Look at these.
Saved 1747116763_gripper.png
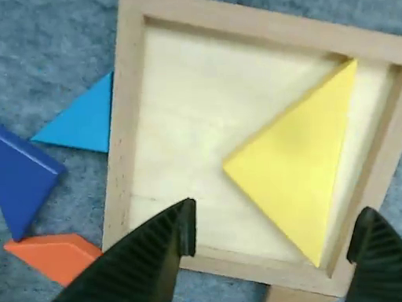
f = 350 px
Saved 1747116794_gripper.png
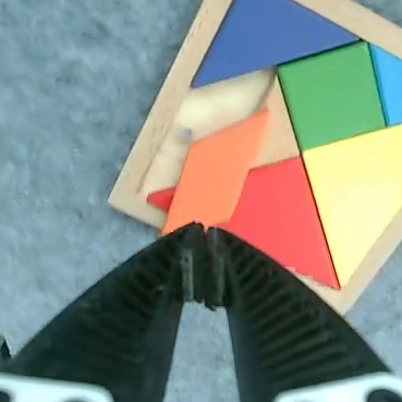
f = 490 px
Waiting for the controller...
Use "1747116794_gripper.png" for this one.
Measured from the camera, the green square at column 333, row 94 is 191 millimetres away.
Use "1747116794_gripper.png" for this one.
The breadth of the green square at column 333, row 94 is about 35 millimetres.
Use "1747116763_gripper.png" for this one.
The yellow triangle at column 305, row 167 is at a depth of 151 millimetres.
